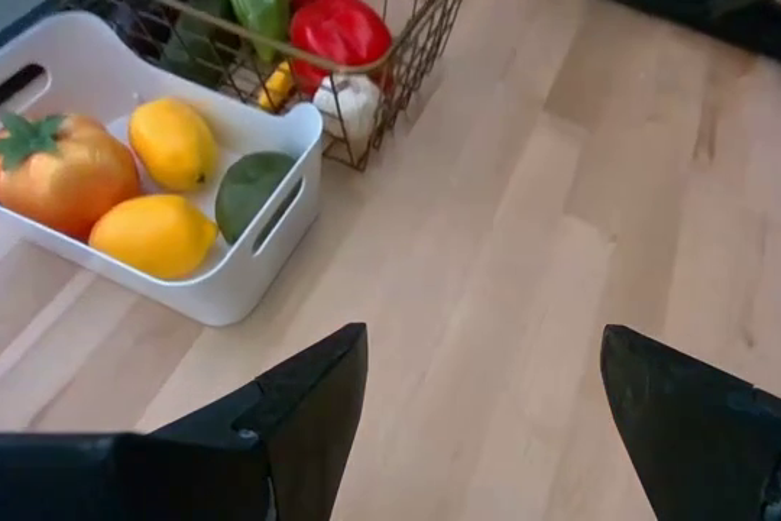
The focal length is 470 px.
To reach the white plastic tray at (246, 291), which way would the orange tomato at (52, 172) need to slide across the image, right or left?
right
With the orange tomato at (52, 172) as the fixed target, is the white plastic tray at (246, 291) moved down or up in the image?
up
